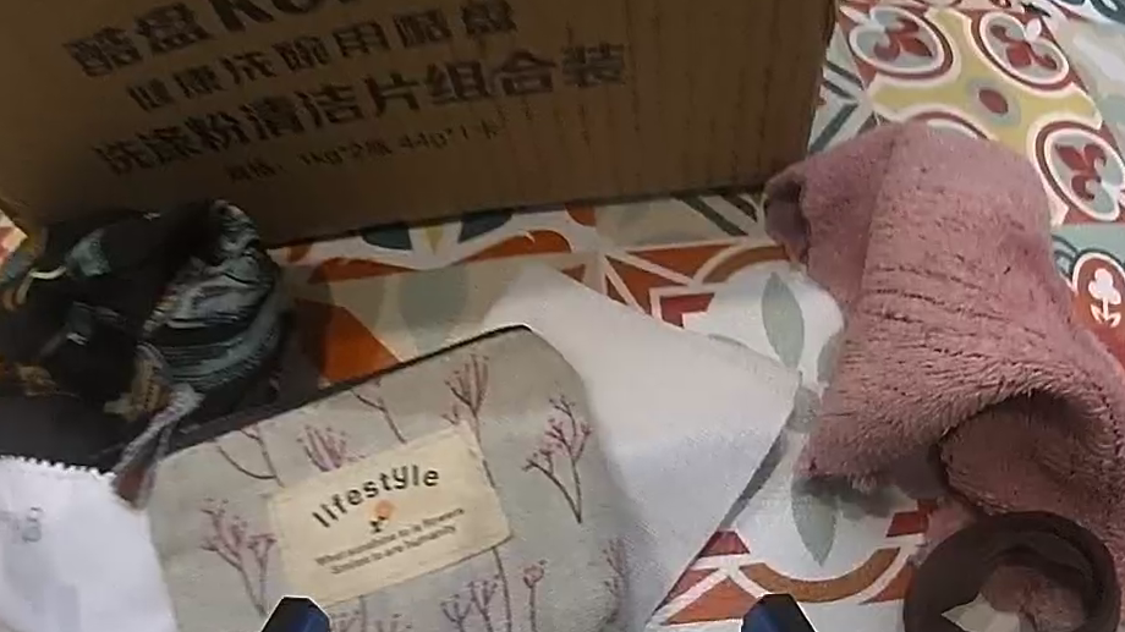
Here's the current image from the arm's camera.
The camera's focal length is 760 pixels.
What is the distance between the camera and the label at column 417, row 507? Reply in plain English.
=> The label at column 417, row 507 has a depth from the camera of 16cm.
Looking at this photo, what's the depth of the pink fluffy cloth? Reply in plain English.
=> Measured from the camera, the pink fluffy cloth is 12cm away.
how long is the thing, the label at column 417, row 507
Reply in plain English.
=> In real life, the label at column 417, row 507 is about 5cm long.
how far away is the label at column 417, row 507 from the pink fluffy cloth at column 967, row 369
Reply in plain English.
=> The actual distance between the pink fluffy cloth at column 967, row 369 and the label at column 417, row 507 is close to 11cm.
